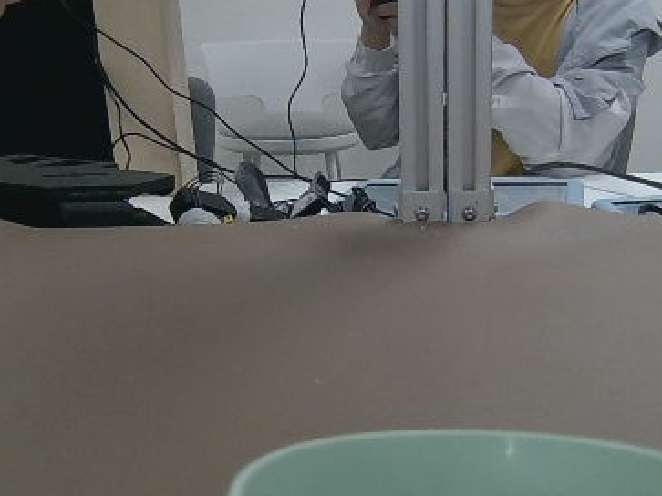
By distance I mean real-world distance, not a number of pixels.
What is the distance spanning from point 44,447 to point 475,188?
14.15 inches

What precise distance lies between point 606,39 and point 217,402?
1238 millimetres

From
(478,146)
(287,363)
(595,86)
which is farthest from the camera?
(595,86)

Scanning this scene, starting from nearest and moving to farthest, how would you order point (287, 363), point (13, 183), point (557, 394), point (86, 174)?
point (557, 394) → point (287, 363) → point (13, 183) → point (86, 174)

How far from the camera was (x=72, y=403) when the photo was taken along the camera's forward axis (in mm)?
356

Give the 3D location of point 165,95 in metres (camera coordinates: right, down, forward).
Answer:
(-0.232, -0.213, 1.240)

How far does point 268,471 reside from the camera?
0.202 m

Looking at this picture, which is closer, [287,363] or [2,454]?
[2,454]

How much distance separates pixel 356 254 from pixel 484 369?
0.638 feet

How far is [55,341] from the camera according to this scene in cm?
42.5

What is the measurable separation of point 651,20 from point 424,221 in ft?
3.375

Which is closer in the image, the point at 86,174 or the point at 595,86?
the point at 86,174

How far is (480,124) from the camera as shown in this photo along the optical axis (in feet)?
1.909

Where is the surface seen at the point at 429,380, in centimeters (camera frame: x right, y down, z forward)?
(4.2, 5.6, 35.7)

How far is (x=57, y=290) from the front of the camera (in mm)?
506

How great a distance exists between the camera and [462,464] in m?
0.207

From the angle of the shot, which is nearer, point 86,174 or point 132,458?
point 132,458

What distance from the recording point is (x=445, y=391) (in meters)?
0.346

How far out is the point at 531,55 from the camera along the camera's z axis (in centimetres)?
149.3

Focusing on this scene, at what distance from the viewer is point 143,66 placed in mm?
1231

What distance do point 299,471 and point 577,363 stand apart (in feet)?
0.647

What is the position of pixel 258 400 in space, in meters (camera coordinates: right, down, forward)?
(-0.030, 0.063, 0.349)

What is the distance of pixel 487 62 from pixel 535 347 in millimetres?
253
